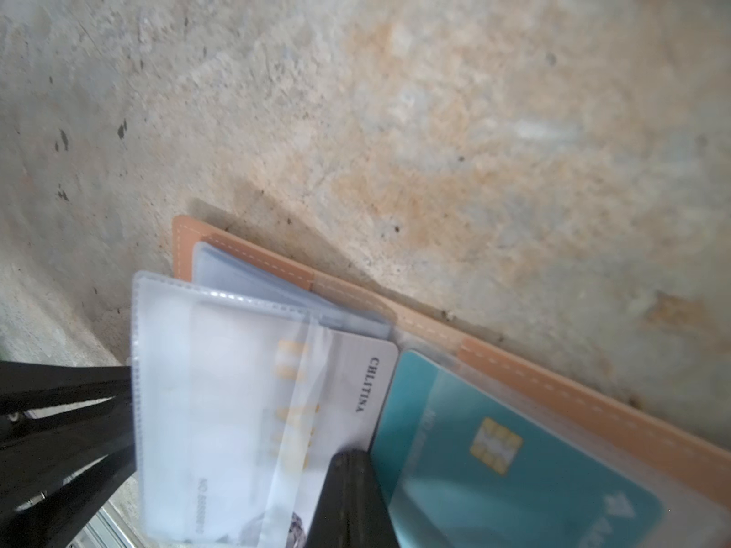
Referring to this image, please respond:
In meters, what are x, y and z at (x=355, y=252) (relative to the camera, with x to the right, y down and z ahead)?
(-0.003, -0.005, 0.090)

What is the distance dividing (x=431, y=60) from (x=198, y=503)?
144 mm

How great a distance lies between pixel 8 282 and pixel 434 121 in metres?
0.303

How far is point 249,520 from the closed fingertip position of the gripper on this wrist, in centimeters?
4.8

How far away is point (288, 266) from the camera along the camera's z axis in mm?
99

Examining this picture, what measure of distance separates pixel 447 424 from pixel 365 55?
0.091 metres

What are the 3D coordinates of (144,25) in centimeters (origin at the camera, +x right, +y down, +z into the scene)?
(-7.9, -8.2, 11.0)

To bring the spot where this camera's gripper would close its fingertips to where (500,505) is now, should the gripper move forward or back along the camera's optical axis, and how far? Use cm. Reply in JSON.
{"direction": "back", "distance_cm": 1.8}

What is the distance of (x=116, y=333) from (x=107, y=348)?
1.6 centimetres

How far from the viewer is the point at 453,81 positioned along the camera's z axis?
0.073 metres

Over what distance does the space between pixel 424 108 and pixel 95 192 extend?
15.5 cm

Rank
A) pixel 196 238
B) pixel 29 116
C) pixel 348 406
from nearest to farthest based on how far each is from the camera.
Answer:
pixel 348 406 < pixel 196 238 < pixel 29 116

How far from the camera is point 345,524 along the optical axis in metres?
0.065

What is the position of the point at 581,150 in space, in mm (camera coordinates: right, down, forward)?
(44, -23, 66)

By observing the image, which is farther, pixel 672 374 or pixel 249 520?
pixel 249 520

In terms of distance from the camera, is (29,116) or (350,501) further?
(29,116)

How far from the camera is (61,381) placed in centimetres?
10.9

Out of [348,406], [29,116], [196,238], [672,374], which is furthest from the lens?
[29,116]

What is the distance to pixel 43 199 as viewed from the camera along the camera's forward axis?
0.164m

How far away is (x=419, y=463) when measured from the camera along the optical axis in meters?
0.084

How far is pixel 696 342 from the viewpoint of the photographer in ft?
0.206

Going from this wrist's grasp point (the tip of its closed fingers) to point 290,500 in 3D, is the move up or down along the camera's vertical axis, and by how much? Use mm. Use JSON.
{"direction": "down", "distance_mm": 17}

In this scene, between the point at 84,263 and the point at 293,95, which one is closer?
the point at 293,95

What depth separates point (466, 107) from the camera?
2.86 inches

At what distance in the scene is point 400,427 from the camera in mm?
87

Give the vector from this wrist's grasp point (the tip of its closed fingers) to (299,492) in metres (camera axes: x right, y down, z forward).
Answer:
(-0.019, 0.013, 0.007)

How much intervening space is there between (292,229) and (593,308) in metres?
0.081
